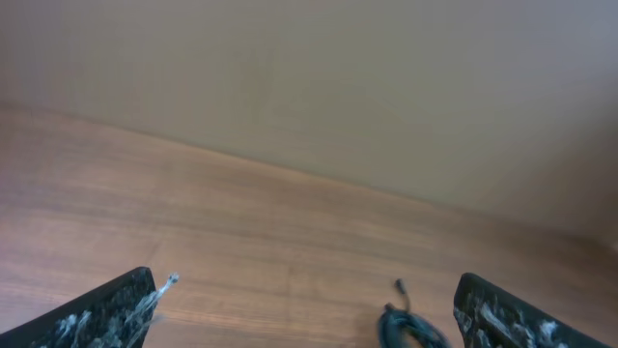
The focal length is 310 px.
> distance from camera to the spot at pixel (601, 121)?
~66.6 cm
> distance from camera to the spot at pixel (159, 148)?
~56.9 cm
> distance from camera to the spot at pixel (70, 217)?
~36.9 cm
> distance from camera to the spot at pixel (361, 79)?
~58.3 cm
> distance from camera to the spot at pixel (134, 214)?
~40.7 cm
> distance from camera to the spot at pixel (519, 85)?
~61.3 cm
